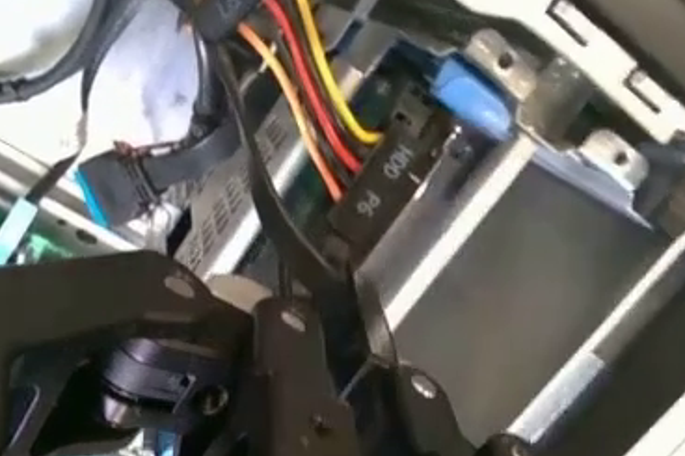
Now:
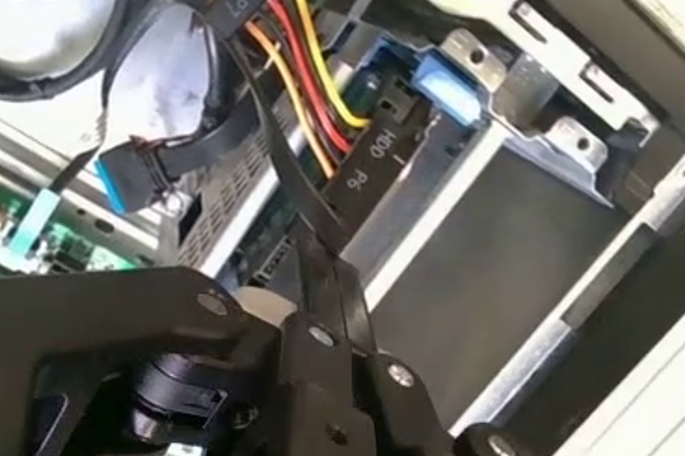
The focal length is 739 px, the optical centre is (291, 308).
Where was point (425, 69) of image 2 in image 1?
[446, 76]
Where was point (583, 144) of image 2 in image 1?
[621, 159]
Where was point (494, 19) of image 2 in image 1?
[527, 19]
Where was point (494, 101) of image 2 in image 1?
[522, 111]
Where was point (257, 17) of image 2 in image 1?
[249, 15]
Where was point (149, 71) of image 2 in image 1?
[135, 70]
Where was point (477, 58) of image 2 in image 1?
[505, 63]
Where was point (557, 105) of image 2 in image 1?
[592, 115]
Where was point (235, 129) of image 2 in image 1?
[227, 138]
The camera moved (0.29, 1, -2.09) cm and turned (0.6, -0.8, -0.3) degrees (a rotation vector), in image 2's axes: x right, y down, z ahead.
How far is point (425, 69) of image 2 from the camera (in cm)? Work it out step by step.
Match in image 1: (446, 76)
Lens distortion: small
With the camera's turn undone = (446, 76) rotated by (-0.6, 0.8, 0.3) degrees = (457, 85)
Parallax in x = 457 - 425 = 32 px
Pixels from centre = 457 - 291 = 166 px
Depth = (focal length · move right - pixels from centre · move ahead) / parallax = (739 · 0.29 - 166 · (-2.09)) / 32 = (214.31 - (-346.94)) / 32 = 561.25 / 32 = 17.5 cm
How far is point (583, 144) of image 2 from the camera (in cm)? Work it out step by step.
Match in image 1: (621, 159)
Lens distortion: small
With the camera's turn undone = (621, 159) rotated by (-0.6, 0.8, 0.3) degrees = (634, 168)
Parallax in x = 634 - 583 = 51 px
Pixels from centre = 634 - 291 = 343 px
Depth = (focal length · move right - pixels from centre · move ahead) / parallax = (739 · 0.29 - 343 · (-2.09)) / 51 = (214.31 - (-716.87)) / 51 = 931.18 / 51 = 18.3 cm
